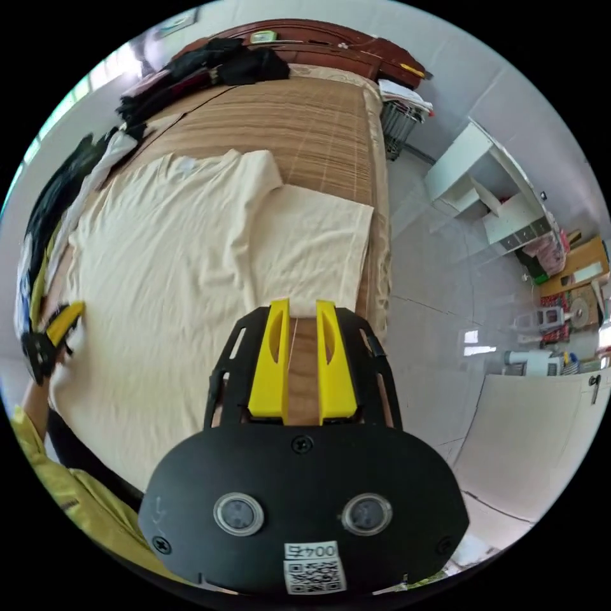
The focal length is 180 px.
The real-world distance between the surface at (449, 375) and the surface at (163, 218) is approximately 158.6 cm.
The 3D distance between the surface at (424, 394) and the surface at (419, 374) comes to 15.1 cm.
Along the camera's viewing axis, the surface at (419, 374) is 91.4 cm out.
